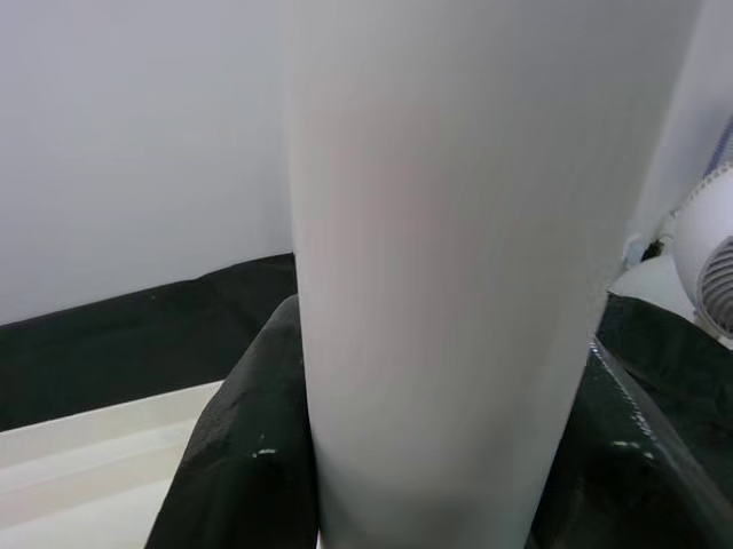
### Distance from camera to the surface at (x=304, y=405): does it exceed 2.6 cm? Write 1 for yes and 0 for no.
1

